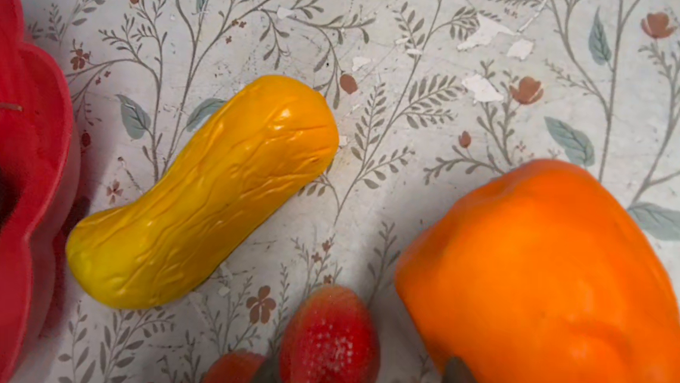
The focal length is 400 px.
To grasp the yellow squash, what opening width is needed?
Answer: 4.2 centimeters.
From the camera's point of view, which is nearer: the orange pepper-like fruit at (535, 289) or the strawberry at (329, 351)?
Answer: The orange pepper-like fruit.
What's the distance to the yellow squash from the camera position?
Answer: 14.9 centimeters.
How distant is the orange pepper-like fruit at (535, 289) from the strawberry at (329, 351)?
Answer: 7.1 centimeters.
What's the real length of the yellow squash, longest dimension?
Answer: 11.3 centimeters.
